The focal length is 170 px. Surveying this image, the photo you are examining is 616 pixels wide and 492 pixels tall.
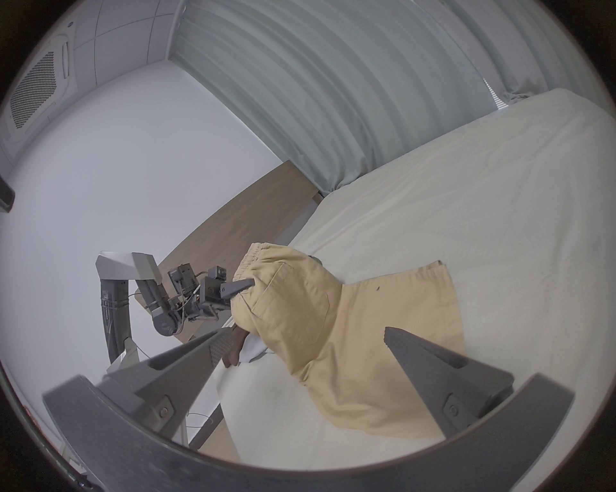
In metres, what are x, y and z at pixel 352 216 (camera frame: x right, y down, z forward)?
(0.198, -0.131, 0.707)

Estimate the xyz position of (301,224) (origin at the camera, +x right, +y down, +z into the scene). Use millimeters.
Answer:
(-43, -175, 1304)

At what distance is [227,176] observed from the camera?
1.11 m

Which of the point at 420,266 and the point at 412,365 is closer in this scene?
the point at 412,365

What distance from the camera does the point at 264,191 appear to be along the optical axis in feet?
3.88

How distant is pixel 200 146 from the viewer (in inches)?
40.20

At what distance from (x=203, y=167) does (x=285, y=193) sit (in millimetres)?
652

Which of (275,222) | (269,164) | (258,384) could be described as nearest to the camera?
(258,384)

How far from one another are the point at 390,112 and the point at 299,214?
3.152 feet

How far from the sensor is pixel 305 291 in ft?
1.07

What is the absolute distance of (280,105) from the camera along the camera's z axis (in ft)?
3.41

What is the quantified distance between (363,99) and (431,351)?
1.23 m

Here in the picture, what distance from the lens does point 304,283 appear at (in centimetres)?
33.3

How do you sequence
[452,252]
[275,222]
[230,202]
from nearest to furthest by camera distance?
[452,252] < [230,202] < [275,222]

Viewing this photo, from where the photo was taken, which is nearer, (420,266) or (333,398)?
(333,398)

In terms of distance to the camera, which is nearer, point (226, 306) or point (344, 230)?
point (226, 306)

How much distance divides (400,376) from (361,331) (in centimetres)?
11.0

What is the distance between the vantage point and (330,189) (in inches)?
54.90

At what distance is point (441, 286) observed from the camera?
21.3 centimetres

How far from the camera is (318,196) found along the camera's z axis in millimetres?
1471

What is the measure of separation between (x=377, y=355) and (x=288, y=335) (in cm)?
14.9

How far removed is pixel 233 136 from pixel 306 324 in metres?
1.55

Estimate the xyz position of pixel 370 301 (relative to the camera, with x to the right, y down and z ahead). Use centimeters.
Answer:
(12.3, 10.8, 30.5)
